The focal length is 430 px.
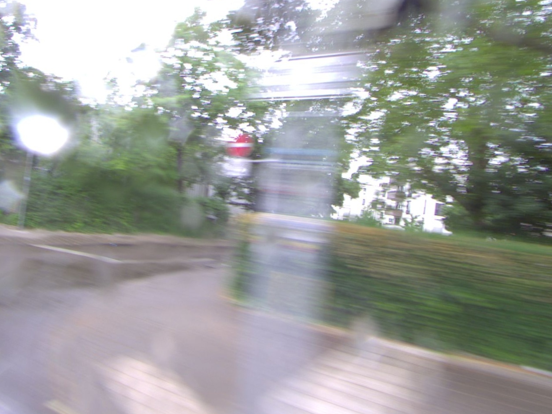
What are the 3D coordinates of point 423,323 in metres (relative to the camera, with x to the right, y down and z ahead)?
(1.99, 1.53, 5.95)

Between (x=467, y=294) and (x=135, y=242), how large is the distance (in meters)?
14.6

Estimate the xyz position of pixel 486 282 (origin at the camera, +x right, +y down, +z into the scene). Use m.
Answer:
(2.71, 0.94, 5.76)

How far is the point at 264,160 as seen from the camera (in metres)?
27.2

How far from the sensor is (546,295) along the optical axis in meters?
5.41

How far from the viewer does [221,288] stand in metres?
8.71

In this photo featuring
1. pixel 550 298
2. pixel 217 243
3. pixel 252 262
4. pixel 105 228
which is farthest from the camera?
pixel 217 243

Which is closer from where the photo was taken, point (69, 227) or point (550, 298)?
point (550, 298)

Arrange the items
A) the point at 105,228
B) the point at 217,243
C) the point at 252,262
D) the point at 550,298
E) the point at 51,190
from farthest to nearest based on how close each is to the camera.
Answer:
the point at 217,243, the point at 105,228, the point at 51,190, the point at 252,262, the point at 550,298

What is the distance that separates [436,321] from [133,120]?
648 inches

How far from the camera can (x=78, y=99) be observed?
18727mm

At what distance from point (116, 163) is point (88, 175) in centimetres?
129

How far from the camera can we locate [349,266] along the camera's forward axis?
6.37 m

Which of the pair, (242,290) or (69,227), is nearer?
(242,290)

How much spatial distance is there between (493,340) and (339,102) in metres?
4.64

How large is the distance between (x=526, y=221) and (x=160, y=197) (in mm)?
15855

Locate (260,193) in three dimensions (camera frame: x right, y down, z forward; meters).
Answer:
(-1.14, -0.92, 31.40)

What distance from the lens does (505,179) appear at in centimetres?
1901

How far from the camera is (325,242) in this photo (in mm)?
6521

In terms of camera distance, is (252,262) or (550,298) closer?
(550,298)

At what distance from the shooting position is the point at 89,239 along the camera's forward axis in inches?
630

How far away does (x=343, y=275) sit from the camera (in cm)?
640

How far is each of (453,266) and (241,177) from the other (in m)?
5.82
